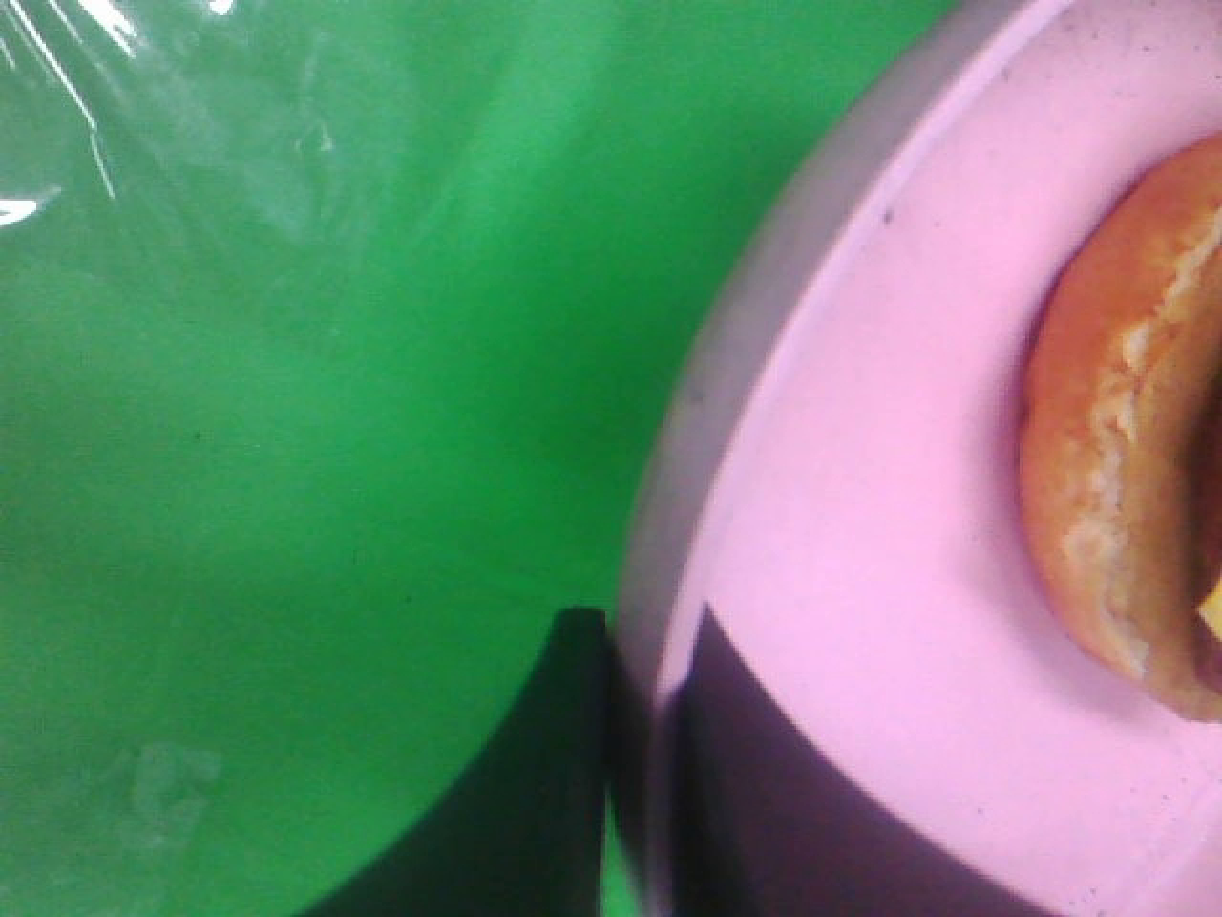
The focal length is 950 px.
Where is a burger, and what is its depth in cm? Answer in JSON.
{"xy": [1117, 480], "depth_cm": 13.9}
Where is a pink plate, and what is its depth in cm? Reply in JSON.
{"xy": [860, 480], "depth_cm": 13.4}
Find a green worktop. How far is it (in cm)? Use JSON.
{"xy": [289, 480], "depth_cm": 19.5}
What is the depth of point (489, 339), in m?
0.21
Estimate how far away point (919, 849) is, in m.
0.07
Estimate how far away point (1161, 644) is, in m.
0.15
